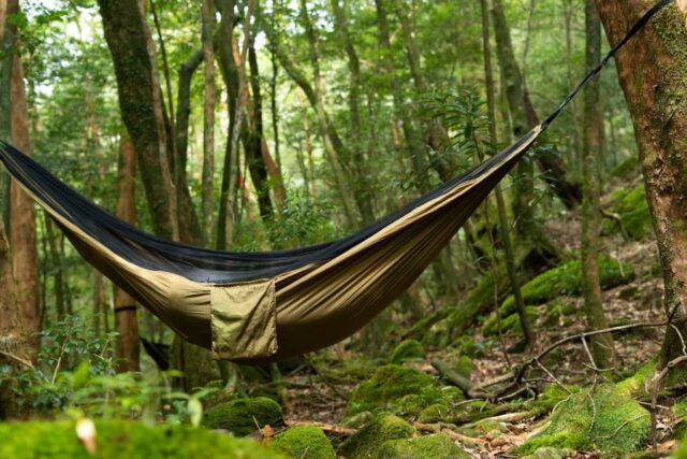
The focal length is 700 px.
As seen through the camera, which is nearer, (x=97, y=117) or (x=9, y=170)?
(x=9, y=170)

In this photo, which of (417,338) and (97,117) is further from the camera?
(97,117)

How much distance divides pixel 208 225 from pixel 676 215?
8.35 ft

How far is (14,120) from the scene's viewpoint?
18.3 feet

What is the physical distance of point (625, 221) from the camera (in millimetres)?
5676

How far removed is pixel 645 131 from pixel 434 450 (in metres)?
1.21

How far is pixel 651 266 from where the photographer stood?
4625mm

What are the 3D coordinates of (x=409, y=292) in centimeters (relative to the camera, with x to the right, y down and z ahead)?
(71, 68, 755)

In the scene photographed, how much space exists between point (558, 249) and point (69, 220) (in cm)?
385

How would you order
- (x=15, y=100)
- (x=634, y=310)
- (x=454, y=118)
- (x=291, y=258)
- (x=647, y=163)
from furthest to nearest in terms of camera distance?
1. (x=15, y=100)
2. (x=634, y=310)
3. (x=454, y=118)
4. (x=291, y=258)
5. (x=647, y=163)

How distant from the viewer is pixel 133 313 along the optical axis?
569 centimetres

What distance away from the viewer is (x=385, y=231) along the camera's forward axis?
2.54 metres

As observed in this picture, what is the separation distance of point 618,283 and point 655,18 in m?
2.77

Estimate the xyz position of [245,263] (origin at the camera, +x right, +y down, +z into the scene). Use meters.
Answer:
(-0.40, 0.14, 2.87)

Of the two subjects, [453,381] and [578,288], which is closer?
[453,381]

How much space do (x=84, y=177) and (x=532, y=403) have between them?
20.3ft

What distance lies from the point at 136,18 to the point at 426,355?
317cm

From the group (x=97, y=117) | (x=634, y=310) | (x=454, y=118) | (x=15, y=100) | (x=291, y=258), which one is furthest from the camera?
(x=97, y=117)

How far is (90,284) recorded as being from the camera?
11.4m

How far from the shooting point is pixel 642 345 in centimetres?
365

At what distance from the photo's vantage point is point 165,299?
2621 mm

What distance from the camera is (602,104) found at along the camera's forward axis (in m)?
10.6

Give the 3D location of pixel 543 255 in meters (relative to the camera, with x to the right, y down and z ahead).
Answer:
(1.52, 0.20, 5.34)
